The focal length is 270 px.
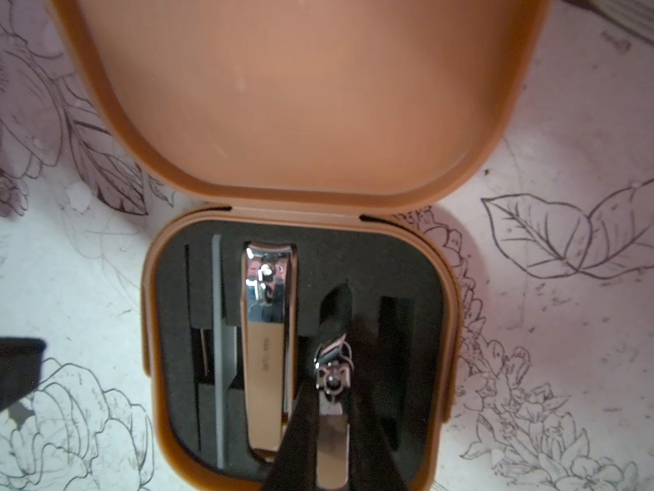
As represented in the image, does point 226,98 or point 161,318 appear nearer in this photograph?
point 226,98

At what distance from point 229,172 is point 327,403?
0.252 ft

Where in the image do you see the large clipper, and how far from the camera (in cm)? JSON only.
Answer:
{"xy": [270, 340], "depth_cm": 9.6}

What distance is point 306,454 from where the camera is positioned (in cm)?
6.6

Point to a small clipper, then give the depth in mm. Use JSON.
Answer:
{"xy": [330, 441], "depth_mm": 93}

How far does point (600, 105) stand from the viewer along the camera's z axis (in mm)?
86

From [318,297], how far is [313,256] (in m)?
0.01

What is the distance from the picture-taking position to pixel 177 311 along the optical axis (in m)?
0.10

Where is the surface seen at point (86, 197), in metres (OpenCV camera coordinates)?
(-0.101, -0.019, 0.117)

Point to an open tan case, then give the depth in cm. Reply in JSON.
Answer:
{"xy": [148, 340], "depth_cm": 10.4}

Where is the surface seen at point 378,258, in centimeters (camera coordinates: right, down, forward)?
(1.7, 0.4, 8.9)

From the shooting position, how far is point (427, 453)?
100 mm

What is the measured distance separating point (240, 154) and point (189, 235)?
0.03m

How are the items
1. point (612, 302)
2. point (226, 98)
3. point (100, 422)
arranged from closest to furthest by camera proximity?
point (226, 98) < point (612, 302) < point (100, 422)

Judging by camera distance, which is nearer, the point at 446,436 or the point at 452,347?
the point at 452,347

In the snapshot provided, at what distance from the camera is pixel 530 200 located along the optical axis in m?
0.09

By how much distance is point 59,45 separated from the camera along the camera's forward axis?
4.23 inches

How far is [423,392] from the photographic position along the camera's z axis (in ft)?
0.32

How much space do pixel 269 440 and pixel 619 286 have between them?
138 mm

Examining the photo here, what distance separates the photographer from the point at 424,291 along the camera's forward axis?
0.09 m
